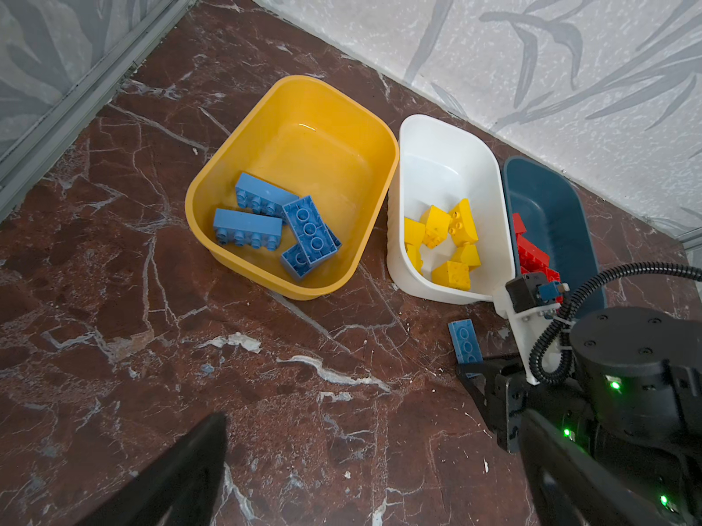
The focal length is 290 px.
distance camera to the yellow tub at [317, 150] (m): 0.406
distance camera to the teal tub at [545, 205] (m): 0.506
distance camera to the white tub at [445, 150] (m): 0.452
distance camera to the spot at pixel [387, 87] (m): 0.508
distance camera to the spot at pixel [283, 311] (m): 0.323
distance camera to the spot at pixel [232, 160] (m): 0.317
